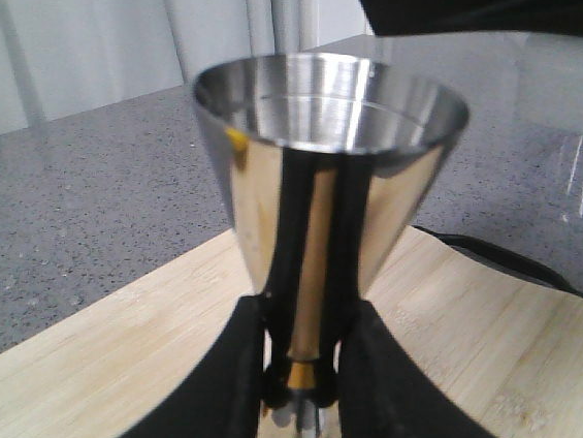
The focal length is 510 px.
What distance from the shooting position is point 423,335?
238 millimetres

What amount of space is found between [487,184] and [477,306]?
0.17 metres

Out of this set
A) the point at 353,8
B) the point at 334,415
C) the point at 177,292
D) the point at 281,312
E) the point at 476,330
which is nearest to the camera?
the point at 334,415

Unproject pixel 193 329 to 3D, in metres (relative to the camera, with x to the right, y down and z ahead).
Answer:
(-0.046, 0.052, 0.247)

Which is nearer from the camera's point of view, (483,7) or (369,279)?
(369,279)

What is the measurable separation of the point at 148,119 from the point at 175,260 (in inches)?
11.21

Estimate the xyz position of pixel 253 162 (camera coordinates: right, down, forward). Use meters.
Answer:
(-0.005, -0.008, 0.070)

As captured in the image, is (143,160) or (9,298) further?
(143,160)

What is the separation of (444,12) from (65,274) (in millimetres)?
273

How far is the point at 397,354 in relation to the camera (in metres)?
0.09

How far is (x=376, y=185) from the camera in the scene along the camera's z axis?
0.07 metres

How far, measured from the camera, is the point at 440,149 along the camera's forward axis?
0.237ft

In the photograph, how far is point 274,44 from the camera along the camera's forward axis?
729 mm

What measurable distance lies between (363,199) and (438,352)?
17.8 centimetres

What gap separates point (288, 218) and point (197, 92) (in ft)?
0.09

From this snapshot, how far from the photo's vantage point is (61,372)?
0.750 feet

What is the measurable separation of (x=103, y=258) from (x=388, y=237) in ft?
0.92

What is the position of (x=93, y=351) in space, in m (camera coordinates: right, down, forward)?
(-0.089, 0.059, 0.237)

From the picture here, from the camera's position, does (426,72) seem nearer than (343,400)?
No

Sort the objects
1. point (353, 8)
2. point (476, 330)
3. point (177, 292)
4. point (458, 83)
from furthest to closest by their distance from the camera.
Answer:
point (353, 8), point (458, 83), point (177, 292), point (476, 330)

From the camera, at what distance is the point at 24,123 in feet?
1.75

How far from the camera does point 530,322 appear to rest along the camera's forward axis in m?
0.24

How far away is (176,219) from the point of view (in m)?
0.36
